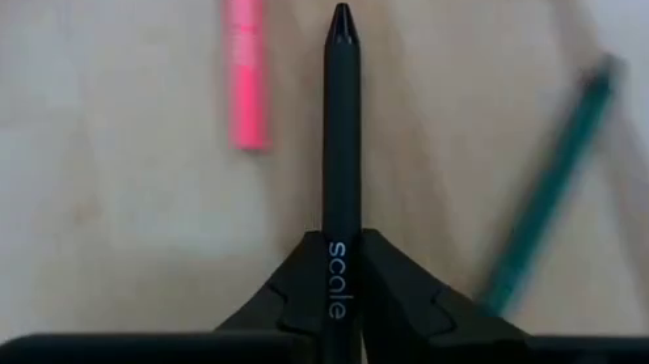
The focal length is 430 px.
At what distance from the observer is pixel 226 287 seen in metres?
0.111

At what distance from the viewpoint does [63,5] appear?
11.5cm

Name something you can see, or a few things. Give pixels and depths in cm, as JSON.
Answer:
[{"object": "black pen", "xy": [342, 125], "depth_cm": 10.5}]

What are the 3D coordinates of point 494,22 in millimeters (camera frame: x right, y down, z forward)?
(48, -45, 121)

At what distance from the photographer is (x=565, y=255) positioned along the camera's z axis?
11.6 cm

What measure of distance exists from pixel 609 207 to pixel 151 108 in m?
0.128

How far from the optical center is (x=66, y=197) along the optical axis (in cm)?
11.1

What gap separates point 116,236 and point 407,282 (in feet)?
0.256

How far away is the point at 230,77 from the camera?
116mm

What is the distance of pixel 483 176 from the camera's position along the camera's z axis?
11.7 centimetres

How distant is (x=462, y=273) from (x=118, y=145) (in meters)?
0.098

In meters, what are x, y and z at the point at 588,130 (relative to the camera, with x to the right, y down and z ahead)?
(0.070, -0.014, 0.114)

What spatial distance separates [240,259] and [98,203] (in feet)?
0.135

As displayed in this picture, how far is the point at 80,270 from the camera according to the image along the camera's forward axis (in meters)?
0.109

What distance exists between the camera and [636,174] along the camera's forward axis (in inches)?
4.68
